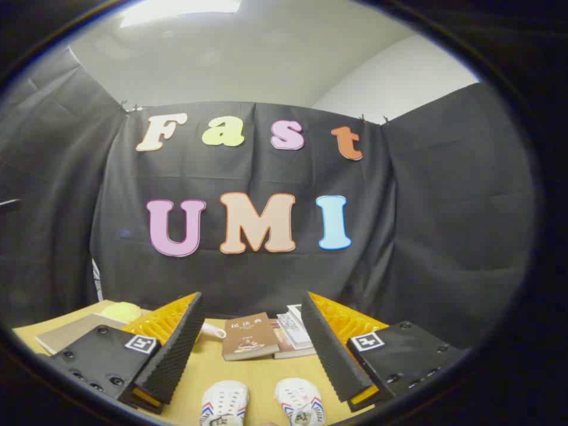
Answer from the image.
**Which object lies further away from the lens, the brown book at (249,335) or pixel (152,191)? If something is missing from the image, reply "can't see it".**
Pixel (152,191)

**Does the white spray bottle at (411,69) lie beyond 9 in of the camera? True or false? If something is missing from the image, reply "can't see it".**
can't see it

